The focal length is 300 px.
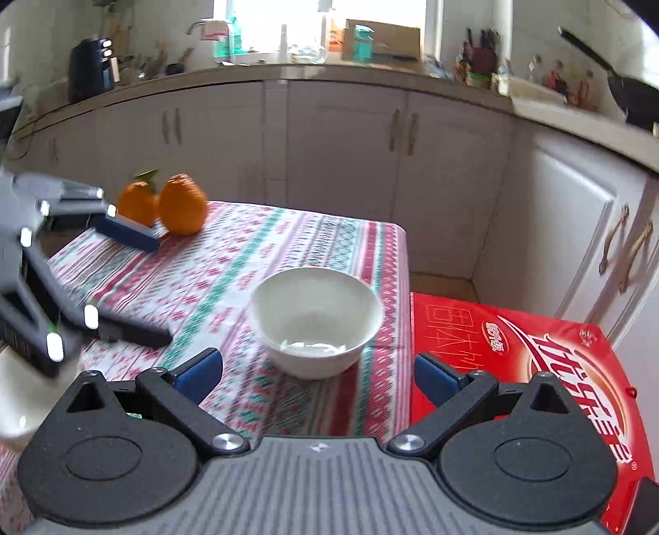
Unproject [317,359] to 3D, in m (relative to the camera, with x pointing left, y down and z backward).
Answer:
(0.001, 0.052, -0.205)

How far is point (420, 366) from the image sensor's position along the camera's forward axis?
121 mm

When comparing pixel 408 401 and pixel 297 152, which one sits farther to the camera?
pixel 297 152

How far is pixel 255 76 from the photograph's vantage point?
81.0 centimetres

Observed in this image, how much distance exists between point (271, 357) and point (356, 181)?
891 millimetres

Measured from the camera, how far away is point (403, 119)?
2.787 ft

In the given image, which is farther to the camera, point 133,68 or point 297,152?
point 133,68

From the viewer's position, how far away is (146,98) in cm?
88.4

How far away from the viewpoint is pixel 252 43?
116.7 centimetres

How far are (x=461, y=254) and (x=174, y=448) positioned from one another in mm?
1198

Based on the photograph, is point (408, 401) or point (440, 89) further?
point (440, 89)

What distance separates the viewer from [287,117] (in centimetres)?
90.4

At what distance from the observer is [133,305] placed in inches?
12.06

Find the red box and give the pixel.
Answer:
(533,367)

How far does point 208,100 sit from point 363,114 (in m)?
0.538

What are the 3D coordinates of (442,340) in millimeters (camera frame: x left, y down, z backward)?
(-131, 61, -305)

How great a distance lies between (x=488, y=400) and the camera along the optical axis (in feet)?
0.242

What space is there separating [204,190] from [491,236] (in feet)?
3.604
